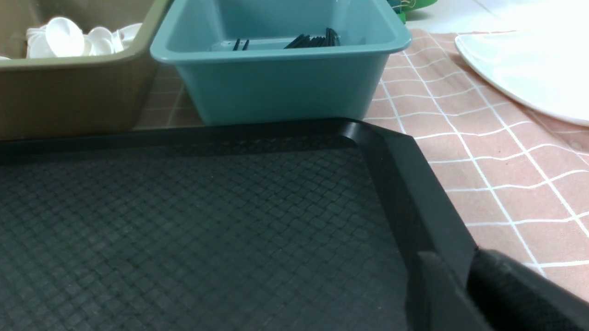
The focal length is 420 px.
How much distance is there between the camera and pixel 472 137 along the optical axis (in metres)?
0.38

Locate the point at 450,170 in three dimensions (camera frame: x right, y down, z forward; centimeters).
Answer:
(13.0, 0.4, 34.9)

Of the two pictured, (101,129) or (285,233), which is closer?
(285,233)

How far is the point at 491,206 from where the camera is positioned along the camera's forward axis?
1.033 feet

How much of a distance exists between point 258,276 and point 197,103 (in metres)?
0.19

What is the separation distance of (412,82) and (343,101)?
0.392 ft

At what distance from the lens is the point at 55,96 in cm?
38.6

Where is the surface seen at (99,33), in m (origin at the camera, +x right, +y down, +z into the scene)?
(-0.257, -0.174, 0.564)

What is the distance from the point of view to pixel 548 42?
0.52 meters

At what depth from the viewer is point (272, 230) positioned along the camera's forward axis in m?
0.31

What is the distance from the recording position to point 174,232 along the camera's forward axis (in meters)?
0.31

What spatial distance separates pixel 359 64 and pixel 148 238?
219 millimetres

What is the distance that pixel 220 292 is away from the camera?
0.876 feet

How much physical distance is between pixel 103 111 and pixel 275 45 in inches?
10.79

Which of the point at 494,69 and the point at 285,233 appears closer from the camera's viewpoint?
the point at 285,233

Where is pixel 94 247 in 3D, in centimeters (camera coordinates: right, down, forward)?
(-14.4, 5.9, 30.5)

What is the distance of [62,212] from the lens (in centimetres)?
33.5

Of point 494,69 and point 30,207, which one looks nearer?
point 30,207

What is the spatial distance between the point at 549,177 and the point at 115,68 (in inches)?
14.79

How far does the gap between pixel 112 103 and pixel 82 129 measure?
5.1 cm

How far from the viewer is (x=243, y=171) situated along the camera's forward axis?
363mm
